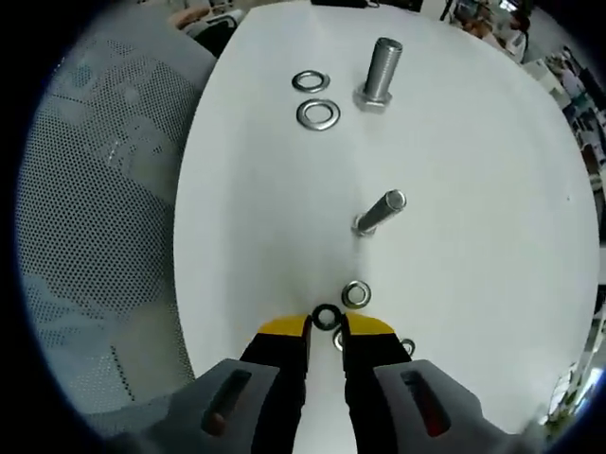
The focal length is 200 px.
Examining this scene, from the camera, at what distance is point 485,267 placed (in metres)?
0.131

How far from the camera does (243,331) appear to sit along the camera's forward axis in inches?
4.94

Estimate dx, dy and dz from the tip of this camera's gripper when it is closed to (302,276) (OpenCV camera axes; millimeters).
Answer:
(-21, -23, 4)

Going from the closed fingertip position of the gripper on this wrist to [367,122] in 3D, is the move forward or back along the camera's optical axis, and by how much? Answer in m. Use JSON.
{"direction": "forward", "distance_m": 0.023}

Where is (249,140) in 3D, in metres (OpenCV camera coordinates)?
(-0.055, -0.072, 0.148)

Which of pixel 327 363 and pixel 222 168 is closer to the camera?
pixel 327 363

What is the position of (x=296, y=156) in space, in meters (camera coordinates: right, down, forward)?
(-0.015, -0.054, 0.145)

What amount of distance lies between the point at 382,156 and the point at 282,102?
0.330ft

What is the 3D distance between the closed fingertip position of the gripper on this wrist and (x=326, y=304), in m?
0.006

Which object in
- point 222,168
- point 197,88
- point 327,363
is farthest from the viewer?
point 197,88

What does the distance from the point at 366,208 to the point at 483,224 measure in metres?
0.117

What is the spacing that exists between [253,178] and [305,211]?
4.8 cm

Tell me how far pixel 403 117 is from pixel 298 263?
157 millimetres

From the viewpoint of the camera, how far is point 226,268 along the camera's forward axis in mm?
132

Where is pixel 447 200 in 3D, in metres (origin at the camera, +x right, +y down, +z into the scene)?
(0.108, -0.022, 0.140)

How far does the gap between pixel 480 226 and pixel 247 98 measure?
0.814 feet

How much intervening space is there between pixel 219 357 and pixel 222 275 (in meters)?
0.069

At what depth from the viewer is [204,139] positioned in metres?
0.149

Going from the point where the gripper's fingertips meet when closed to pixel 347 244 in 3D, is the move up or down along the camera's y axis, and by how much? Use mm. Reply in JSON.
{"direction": "up", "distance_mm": 44}

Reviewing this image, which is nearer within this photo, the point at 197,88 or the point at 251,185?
the point at 251,185

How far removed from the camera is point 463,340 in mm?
122

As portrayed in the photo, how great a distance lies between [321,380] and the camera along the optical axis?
0.392 ft

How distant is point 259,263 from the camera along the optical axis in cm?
13.3

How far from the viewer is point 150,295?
13.2 centimetres

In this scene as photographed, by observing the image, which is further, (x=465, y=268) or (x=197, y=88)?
(x=197, y=88)

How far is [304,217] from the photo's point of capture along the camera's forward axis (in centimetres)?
13.8

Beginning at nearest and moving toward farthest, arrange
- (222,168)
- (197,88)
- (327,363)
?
(327,363), (222,168), (197,88)
